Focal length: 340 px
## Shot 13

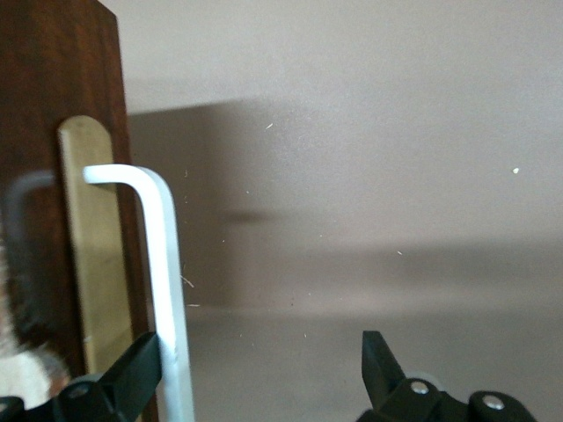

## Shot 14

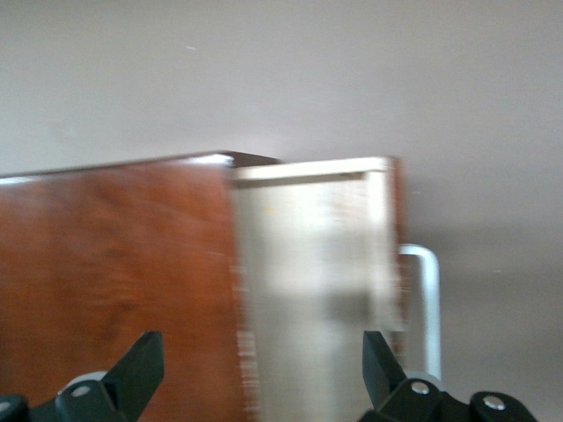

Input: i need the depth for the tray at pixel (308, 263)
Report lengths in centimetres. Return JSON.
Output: {"result_cm": 33.1}
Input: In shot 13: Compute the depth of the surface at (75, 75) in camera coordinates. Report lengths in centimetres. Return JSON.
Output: {"result_cm": 14.7}
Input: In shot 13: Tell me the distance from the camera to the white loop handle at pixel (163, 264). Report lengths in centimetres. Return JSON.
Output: {"result_cm": 14.1}
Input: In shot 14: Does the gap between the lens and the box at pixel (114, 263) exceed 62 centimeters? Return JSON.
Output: {"result": false}
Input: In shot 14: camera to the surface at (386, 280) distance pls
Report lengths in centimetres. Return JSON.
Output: {"result_cm": 28.4}
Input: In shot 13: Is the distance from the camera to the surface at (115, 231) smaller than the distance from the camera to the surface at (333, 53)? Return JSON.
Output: {"result": true}
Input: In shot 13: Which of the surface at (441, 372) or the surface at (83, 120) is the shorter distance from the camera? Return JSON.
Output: {"result": "surface at (83, 120)"}
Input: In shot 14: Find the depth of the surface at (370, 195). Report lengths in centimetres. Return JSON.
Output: {"result_cm": 28.6}
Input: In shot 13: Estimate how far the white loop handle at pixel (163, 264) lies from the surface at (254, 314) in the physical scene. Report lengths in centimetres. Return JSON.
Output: {"result_cm": 16.9}
